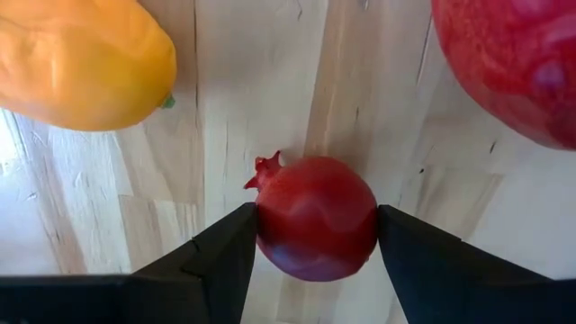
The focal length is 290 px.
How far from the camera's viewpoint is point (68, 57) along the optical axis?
0.072 m

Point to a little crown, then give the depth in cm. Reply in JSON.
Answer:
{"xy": [314, 216], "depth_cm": 9.5}

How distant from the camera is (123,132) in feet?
0.403

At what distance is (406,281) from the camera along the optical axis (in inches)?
3.30

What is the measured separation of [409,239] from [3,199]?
0.611ft

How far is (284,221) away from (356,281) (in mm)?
88

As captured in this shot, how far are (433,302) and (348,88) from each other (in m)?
0.075

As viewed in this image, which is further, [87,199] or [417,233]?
[87,199]

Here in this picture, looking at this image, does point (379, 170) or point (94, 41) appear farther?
point (379, 170)

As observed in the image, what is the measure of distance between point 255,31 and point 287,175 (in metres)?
0.052

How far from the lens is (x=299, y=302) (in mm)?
173

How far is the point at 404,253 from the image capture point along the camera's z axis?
84 mm

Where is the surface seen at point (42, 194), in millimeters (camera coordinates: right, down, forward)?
(-121, 15, 141)

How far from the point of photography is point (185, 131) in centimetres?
12.1

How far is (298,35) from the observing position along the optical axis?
102 mm

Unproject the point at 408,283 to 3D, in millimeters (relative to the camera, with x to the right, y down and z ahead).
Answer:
(34, 34, 83)

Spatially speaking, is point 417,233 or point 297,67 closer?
point 417,233

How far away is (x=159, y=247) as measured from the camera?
6.10 inches
